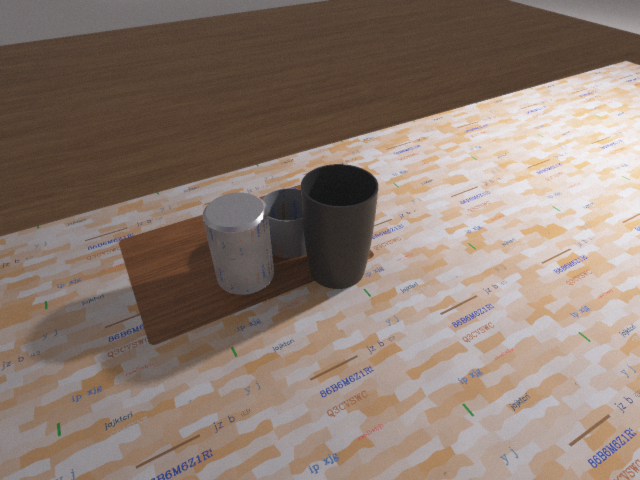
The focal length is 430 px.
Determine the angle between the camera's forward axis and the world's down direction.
49 degrees.
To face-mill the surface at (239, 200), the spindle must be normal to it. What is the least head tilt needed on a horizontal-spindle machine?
90 degrees.
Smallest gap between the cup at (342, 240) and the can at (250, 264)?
4.0 cm.
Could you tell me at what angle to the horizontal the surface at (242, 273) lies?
90 degrees.
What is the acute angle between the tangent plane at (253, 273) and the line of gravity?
0 degrees.
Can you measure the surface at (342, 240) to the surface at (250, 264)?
11.3 cm.
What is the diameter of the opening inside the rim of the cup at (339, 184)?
8.3 cm.
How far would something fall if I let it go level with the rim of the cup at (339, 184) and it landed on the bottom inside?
13.2 cm.
